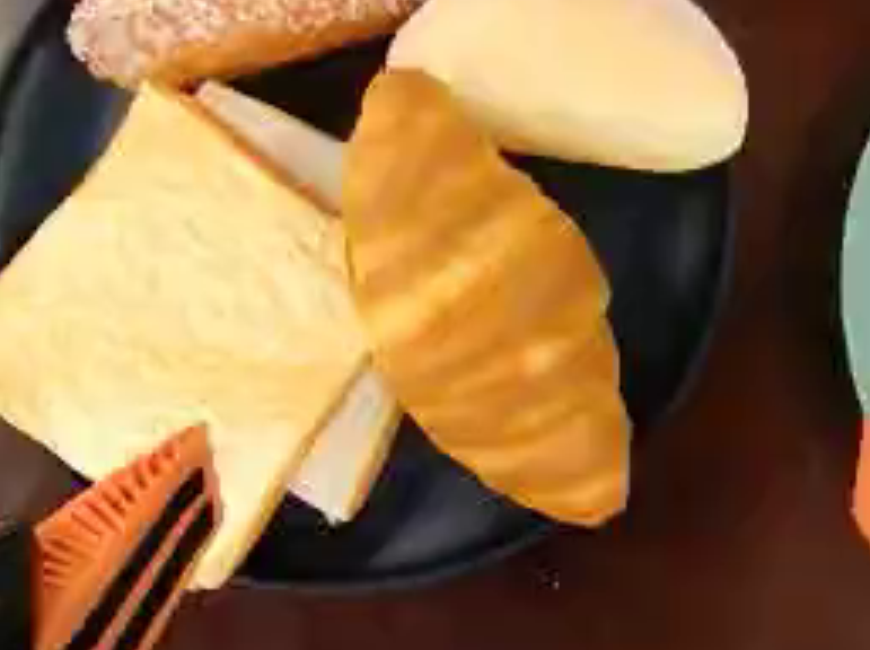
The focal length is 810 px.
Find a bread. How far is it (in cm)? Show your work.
Pixel: (590, 59)
Opposite edges: (404, 30), (742, 82)
Apparent size = √((742 − 404)² + (82 − 30)²) = 342 px
Actual size ≈ 10.6 cm
Depth = focal length × actual size / apparent size = 810 × 10.6 / 342 = 25.1 cm
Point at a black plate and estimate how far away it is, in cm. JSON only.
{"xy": [658, 228], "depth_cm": 27.9}
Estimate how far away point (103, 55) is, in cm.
25.5
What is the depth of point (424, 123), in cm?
22.4
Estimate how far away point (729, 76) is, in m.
0.248
